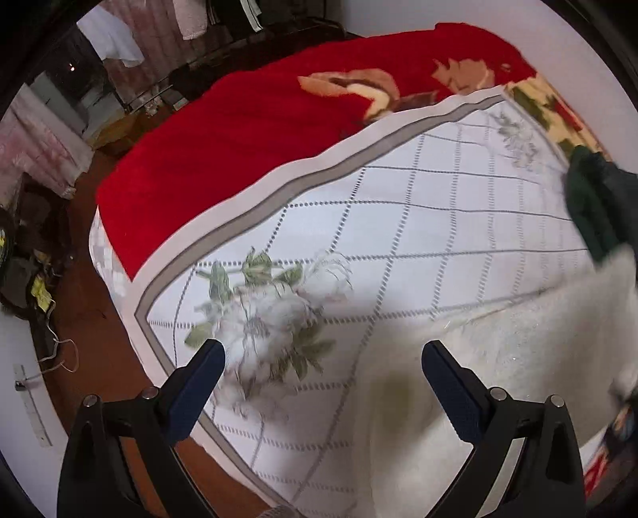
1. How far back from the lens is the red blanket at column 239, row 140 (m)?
0.254 m.
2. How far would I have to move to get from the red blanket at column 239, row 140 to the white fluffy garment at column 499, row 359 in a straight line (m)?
0.388 m.
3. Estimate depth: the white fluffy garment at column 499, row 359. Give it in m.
0.198 m.
